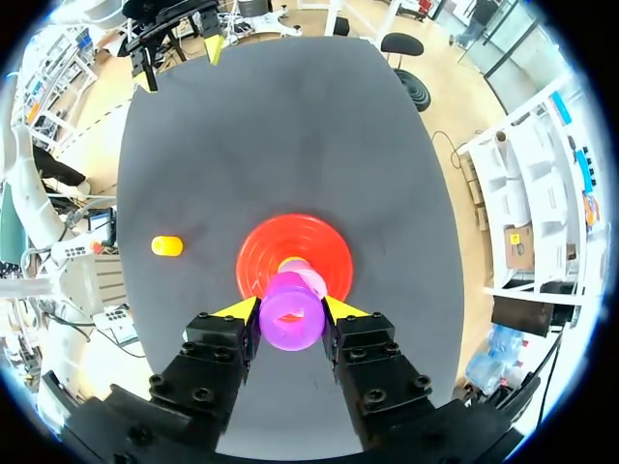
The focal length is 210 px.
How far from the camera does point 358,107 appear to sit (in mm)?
332

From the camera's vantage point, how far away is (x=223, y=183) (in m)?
0.314

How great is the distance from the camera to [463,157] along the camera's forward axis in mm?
1076

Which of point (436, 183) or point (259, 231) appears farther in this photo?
point (436, 183)

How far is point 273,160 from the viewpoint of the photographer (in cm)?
31.9

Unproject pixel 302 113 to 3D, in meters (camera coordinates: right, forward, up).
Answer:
(0.008, 0.329, 0.202)

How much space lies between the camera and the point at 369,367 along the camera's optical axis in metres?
0.064

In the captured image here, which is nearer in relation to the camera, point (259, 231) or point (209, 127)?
point (259, 231)

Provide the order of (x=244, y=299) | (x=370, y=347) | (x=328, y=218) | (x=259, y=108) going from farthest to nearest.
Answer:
(x=259, y=108) > (x=328, y=218) > (x=244, y=299) > (x=370, y=347)

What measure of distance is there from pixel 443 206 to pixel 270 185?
1.043 ft

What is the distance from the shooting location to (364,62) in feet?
1.138

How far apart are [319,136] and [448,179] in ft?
3.990

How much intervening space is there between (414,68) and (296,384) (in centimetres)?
216.7

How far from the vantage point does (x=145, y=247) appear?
0.983ft

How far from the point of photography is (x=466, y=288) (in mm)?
984

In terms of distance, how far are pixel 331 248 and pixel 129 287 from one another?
0.393 meters

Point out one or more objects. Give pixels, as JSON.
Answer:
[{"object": "purple cylinder", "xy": [291, 311]}]

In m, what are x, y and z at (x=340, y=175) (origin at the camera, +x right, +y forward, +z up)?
(0.069, 0.317, 0.081)
